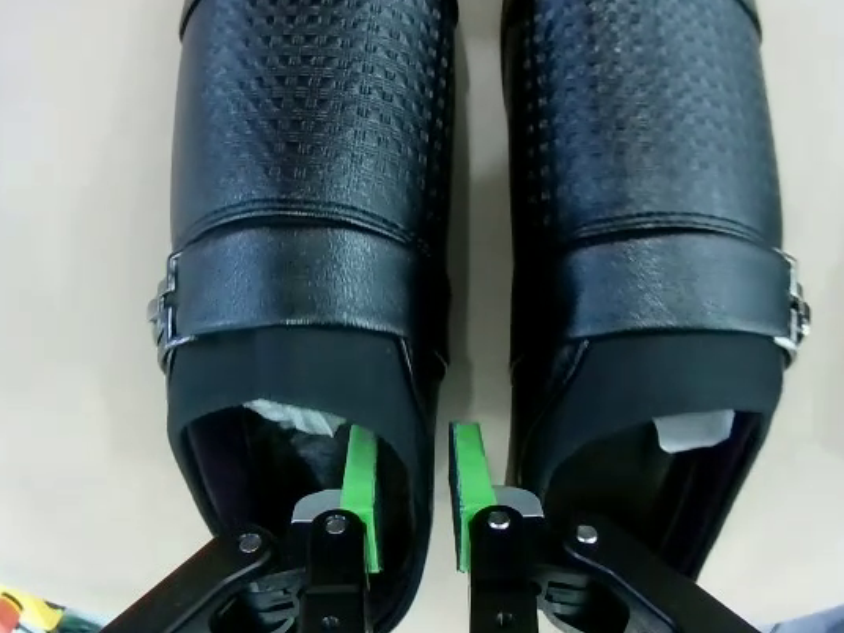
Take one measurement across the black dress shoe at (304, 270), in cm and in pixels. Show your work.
True size ≈ 6.8 cm
Endpoints: (167, 267), (445, 275)
Size in pixels = sqrt((445 - 167)^2 + (275 - 267)^2) = 278 px
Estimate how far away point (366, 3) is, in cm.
12.9
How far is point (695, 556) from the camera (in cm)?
15.0
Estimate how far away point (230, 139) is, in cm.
12.7
